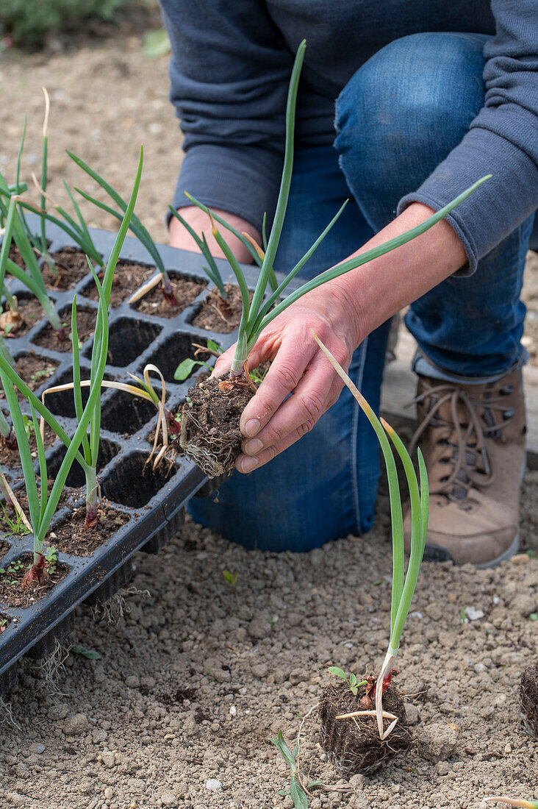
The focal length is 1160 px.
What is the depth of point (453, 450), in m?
1.136
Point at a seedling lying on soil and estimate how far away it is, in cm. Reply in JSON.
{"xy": [400, 610], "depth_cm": 75.8}
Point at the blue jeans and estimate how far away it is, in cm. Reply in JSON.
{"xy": [444, 321], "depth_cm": 110.0}
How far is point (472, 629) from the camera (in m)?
0.979
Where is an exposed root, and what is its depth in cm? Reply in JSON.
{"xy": [215, 422], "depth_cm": 79.9}
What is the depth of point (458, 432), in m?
1.132
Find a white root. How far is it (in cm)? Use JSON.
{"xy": [379, 692], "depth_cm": 77.1}
